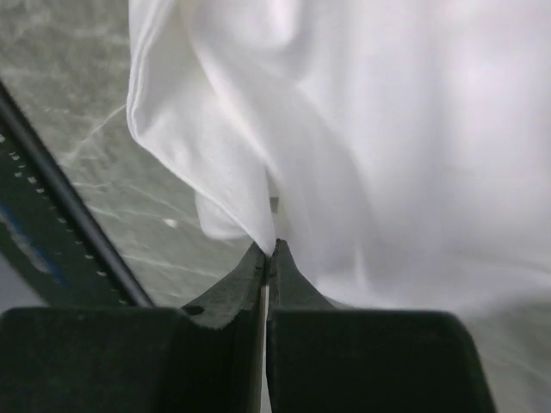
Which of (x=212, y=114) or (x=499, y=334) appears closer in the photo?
(x=212, y=114)

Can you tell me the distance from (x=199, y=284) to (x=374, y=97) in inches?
8.39

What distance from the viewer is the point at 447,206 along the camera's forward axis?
191 millimetres

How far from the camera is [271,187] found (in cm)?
19.7

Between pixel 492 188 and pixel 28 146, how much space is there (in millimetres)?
329

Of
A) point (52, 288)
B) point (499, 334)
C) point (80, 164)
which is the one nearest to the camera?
point (499, 334)

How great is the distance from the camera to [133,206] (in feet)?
0.885

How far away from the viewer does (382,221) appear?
20.8cm

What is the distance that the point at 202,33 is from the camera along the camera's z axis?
6.77 inches

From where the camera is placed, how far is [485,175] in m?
0.177

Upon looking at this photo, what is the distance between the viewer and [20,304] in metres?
0.396

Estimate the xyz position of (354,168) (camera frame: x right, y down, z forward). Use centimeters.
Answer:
(4.1, -2.1, 19.4)

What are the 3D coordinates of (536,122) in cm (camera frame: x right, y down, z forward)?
(12.0, -3.9, 15.8)

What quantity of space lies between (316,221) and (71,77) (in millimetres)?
189

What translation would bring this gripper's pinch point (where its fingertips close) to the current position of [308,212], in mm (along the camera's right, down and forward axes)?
(21, -14, 59)

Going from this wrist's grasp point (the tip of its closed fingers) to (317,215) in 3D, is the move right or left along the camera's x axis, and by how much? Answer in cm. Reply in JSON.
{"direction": "right", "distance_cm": 2.7}

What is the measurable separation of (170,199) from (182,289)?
3.78 inches

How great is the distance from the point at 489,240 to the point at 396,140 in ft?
0.268

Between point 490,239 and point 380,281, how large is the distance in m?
0.073

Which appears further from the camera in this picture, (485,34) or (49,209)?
(49,209)

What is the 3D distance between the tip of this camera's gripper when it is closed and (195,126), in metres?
0.083

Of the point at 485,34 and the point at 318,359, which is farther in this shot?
the point at 485,34

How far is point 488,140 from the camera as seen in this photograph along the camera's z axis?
0.551 ft

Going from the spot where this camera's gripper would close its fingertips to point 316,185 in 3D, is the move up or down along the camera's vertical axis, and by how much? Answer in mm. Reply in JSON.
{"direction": "up", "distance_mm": 30}

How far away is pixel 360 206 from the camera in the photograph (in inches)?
8.11

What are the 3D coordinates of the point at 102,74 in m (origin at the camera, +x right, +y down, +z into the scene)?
(-0.116, -0.084, 0.217)

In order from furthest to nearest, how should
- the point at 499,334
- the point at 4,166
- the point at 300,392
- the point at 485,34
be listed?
the point at 4,166 → the point at 499,334 → the point at 485,34 → the point at 300,392
